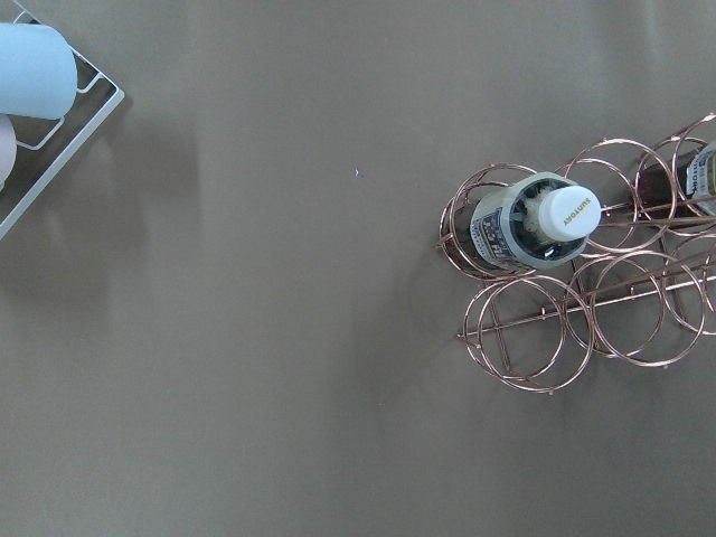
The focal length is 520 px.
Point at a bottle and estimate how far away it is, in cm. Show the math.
Location: (533, 224)
Edge pixels: (516, 182), (553, 266)
Size in the image = sqrt((553 - 516)^2 + (266 - 182)^2) = 92 px
True size ≈ 5.7 cm
Distance = focal length * true size / size in the image = 520 * 5.7 / 92 = 32.2 cm
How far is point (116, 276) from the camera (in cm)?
50.2
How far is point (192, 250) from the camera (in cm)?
50.2
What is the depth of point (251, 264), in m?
0.501
